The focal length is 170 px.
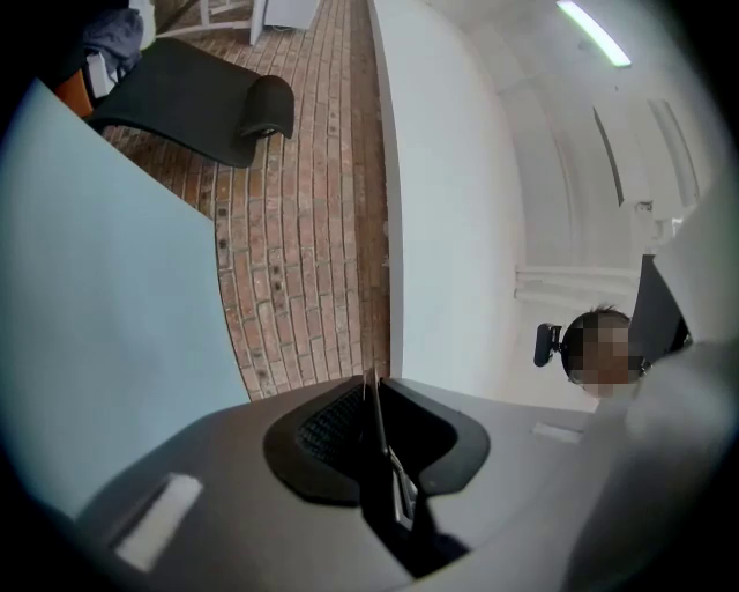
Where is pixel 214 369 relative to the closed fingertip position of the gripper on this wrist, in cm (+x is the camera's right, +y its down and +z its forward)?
(-43.7, 15.8, 25.8)

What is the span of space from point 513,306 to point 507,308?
0.158 metres

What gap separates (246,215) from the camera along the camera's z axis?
0.505 metres

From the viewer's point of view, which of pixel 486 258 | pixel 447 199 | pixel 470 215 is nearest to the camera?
pixel 447 199

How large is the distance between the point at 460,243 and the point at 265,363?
3.431 feet

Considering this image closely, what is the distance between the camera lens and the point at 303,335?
668 mm

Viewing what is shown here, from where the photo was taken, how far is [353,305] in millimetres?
755

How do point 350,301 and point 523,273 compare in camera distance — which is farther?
point 523,273

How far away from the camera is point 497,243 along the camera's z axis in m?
1.009

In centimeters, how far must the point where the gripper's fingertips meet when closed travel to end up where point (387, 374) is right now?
89.4

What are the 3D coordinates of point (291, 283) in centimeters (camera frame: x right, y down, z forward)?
(-28.7, -3.6, 61.9)

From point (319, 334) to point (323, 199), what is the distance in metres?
0.547

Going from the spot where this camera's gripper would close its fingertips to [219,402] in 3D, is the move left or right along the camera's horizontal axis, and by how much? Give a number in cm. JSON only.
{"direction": "left", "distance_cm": 41.5}

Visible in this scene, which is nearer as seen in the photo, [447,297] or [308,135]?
[308,135]

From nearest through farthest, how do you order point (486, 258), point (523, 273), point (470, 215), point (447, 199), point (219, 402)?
1. point (219, 402)
2. point (447, 199)
3. point (470, 215)
4. point (486, 258)
5. point (523, 273)

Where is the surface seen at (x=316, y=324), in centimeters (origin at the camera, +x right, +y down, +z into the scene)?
(-21.0, 12.6, 68.9)

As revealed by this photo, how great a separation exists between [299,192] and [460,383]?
1.409 m

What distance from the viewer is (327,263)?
673mm

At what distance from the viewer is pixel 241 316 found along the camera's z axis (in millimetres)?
547

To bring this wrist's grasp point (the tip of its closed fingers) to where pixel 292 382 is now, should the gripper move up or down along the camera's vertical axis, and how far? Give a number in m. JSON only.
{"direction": "down", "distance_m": 0.329}

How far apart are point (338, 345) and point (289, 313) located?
0.843ft

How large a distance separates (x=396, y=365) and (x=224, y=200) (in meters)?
0.988

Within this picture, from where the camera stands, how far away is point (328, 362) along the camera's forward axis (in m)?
0.737

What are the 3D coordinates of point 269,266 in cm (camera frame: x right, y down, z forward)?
(-35.4, -9.7, 57.3)

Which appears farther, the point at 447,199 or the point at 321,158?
the point at 447,199

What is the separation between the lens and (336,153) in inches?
23.99

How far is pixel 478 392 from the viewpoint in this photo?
48.97 inches
